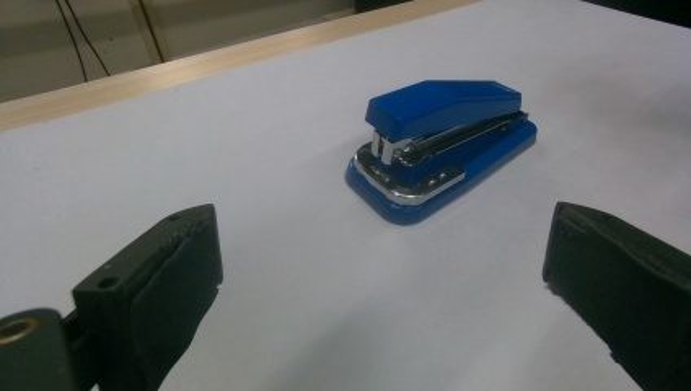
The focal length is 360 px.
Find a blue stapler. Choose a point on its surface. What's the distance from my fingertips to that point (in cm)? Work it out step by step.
Where the fingertips would meet: at (375, 219), depth ≈ 11.4 cm
Blue stapler: at (453, 132), depth ≈ 20.8 cm
Ahead = object depth - fingertip depth = 20.8 - 11.4 = 9.4 cm
Right of the fingertips ≈ 5.4 cm
Down from the fingertips ≈ -4.5 cm
Straight-line distance = √(ahead² + right² + down²) = √(9.4² + 5.4² + (-4.5)²) = 11.7 cm
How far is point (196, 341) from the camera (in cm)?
14.6
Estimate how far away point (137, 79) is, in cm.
34.6
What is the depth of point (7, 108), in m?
0.307
